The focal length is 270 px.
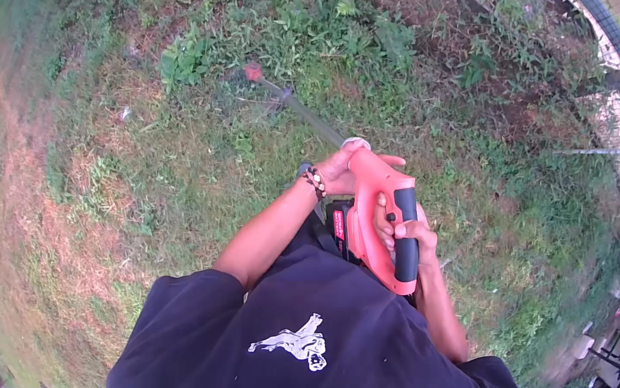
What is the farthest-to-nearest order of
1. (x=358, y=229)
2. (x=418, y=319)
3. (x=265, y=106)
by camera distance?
1. (x=265, y=106)
2. (x=358, y=229)
3. (x=418, y=319)

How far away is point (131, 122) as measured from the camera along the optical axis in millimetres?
1234

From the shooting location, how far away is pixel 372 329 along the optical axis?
252mm

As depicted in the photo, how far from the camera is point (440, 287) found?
0.362 m

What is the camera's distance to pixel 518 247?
1.280 metres

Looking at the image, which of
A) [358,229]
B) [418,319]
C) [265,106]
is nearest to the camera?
[418,319]

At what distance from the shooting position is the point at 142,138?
4.021ft

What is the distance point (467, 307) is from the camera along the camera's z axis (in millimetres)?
1341

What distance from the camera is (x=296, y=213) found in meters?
0.443

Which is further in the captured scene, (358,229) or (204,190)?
(204,190)

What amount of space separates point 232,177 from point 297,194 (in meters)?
0.939

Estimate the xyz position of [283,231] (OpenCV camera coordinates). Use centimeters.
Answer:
(-4.2, 6.0, 42.4)

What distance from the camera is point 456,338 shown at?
343 millimetres

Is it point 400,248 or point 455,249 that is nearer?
point 400,248

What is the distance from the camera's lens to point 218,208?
130.9cm

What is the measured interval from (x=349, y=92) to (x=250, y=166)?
61.7cm

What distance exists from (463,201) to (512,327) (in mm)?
1072

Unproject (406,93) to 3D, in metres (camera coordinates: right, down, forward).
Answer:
(0.487, -0.514, 1.243)

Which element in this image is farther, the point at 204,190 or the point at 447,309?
the point at 204,190

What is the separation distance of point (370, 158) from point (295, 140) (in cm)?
91.6

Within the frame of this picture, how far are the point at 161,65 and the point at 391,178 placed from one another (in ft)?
4.559

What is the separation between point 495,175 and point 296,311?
1.444 meters

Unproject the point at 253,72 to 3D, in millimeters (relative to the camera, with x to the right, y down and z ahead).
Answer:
(-262, -536, 1091)
